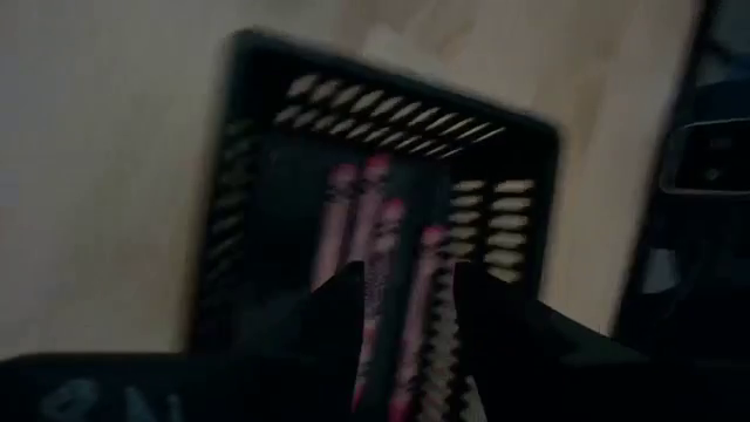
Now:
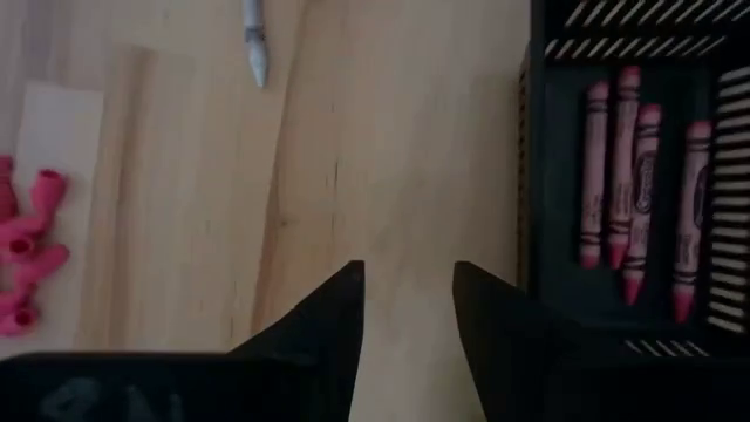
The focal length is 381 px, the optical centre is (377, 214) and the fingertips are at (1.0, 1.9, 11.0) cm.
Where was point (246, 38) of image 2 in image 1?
out of view
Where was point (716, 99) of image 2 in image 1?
[450, 206]
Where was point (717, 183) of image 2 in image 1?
[440, 290]
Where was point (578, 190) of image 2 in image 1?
[302, 291]
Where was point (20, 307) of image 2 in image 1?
out of view
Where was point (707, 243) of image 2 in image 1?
[425, 351]
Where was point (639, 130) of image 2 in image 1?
[380, 225]
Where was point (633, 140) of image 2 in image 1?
[372, 233]
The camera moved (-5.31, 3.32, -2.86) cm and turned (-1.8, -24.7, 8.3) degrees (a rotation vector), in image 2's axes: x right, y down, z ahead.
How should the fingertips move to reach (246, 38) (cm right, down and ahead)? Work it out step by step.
Same point in image 1: out of view, so can't triangulate
Estimated depth ≈ 18.1 cm
Right of the camera ≈ -6.3 cm
Down from the camera ≈ -8.5 cm
From the fingertips = (right, down, depth) - fingertips = (-6.3, -8.5, 18.1) - (1.0, 1.9, 11.0) = (-7.3, -10.4, 7.1) cm
If I closed now, would that point be between the fingertips? no
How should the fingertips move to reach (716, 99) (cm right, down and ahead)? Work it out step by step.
Same point in image 1: (450, 206)
Lens distortion: small
Corrected for the turn = (450, 206) rotated by (1.8, 24.7, -8.3) degrees = (645, 165)
Disparity in x = 645 - 716 = -71 px
Pixels from centre = 645 - 377 = 268 px
Depth = (focal length × move right - pixels from centre × move ahead) / disparity = (381 × (-5.31) - 268 × (-2.86)) / (-71) = (-2023.11 - (-766.48)) / (-71) = -1256.63 / (-71) = 17.7 cm
Right of the camera ≈ 16.0 cm
Down from the camera ≈ -5.4 cm
From the fingertips = (right, down, depth) - fingertips = (16.0, -5.4, 17.7) - (1.0, 1.9, 11.0) = (15.0, -7.3, 6.7) cm
If I closed now, would that point be between the fingertips? no
